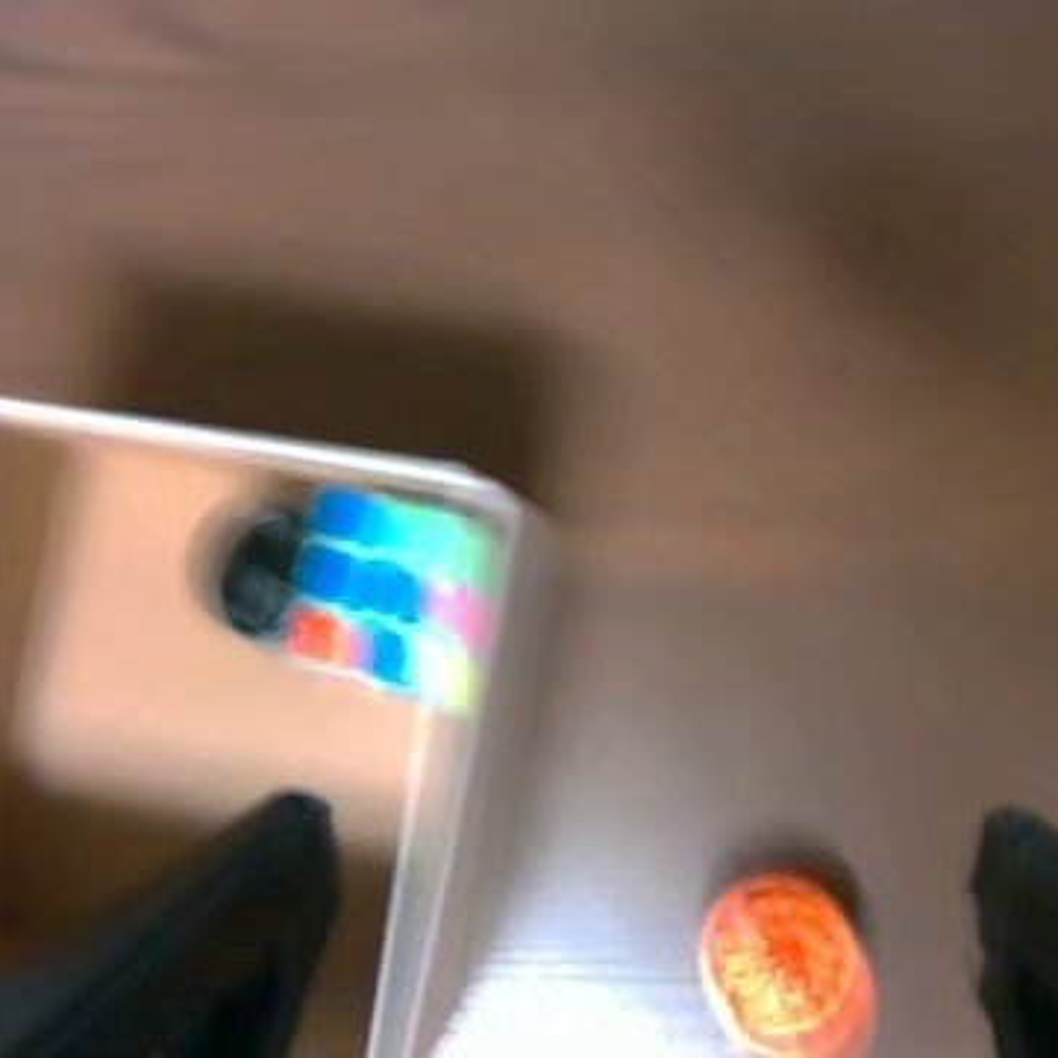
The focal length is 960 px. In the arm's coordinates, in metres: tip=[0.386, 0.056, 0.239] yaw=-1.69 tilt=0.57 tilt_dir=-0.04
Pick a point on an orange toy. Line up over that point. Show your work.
Orange toy: pixel (783, 953)
Going straight down, the gripper lands at: (683, 720)
Gap right in the image ≈ 0.033 m
Gap up in the image ≈ -0.076 m
Image right, in the arm's axes = (cos(yaw), sin(yaw)) = (cos(-1.69), sin(-1.69)) = (-0.119, -0.993)
Image up, in the arm's axes = (-sin(yaw), cos(yaw)) = (0.993, -0.119)
Move = gap right × image right + gap up × image up = 0.033 × (-0.119, -0.993) + (-0.076) × (0.993, -0.119) = (-0.079, -0.024) m
Target = tip + move = (0.386, 0.056) + (-0.079, -0.024) = (0.307, 0.032) m
Length of the move = √((-0.079)² + (-0.024)²) = 0.083 m
Lined up to begin with (within 0.02 m)? 0.083 ≥ 0.02, so no
